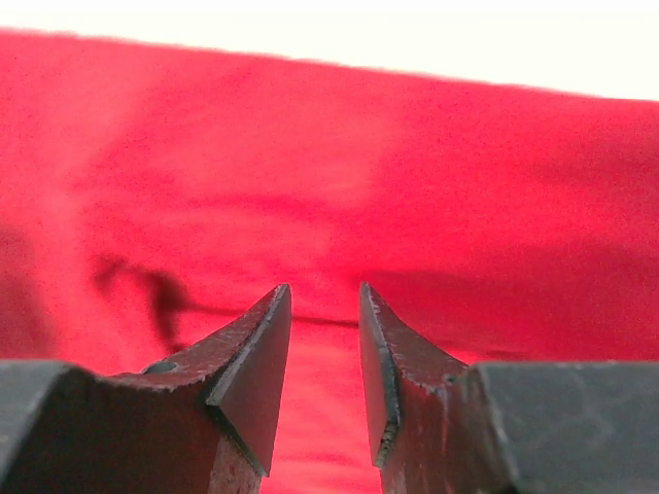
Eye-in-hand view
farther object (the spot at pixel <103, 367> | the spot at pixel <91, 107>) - the spot at pixel <103, 367>
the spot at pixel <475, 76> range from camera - 14.5 cm
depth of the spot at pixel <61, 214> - 21.0 cm
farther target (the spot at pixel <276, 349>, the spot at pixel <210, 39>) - the spot at pixel <210, 39>
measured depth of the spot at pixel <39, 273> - 23.0 cm
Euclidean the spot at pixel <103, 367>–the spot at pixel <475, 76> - 24.2 cm
